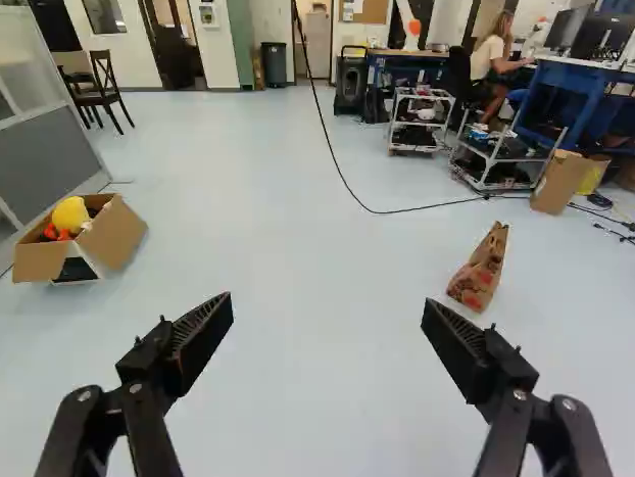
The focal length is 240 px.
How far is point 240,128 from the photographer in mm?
3641

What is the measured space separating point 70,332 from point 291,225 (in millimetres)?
1268

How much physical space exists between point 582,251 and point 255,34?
7.547 m

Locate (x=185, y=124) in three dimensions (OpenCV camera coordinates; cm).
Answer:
(-198.6, -171.9, 376.9)

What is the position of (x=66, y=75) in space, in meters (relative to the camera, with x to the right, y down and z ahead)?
(-3.271, -2.134, 3.217)

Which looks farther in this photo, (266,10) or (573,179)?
(266,10)

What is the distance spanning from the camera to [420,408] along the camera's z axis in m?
0.855

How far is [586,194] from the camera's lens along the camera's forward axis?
2133 mm

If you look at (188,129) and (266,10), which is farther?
(266,10)

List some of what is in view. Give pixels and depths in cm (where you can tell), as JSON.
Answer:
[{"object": "black cable", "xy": [381, 212]}, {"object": "bag", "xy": [480, 270], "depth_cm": 104.3}]

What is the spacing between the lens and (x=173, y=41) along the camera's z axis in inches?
223.13

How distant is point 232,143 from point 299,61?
5.452 m

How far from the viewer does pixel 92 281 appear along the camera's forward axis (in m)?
1.350

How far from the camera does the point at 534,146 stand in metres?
2.132

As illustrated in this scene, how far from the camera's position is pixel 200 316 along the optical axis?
0.479ft

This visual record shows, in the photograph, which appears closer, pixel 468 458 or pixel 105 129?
pixel 468 458

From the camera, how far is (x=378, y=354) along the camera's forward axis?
102.1 centimetres

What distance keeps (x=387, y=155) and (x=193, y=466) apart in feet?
9.632
